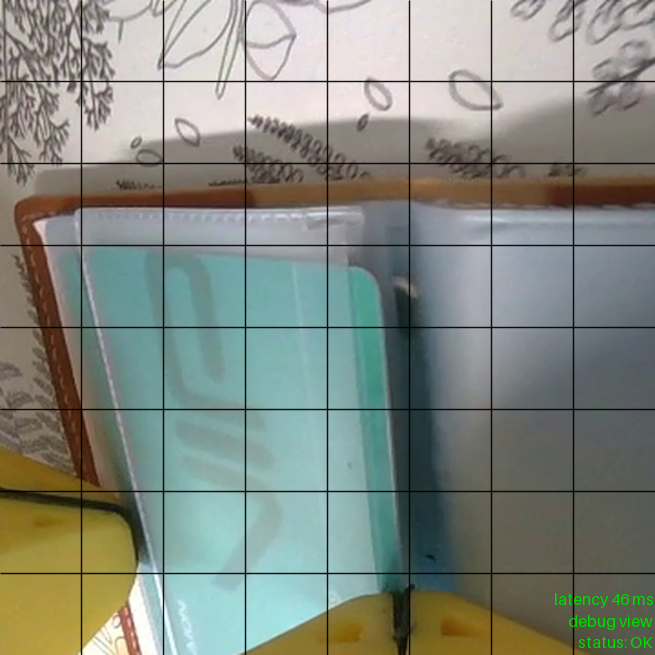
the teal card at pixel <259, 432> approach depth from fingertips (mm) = 17
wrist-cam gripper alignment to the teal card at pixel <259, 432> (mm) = 20 to the left / 20 up
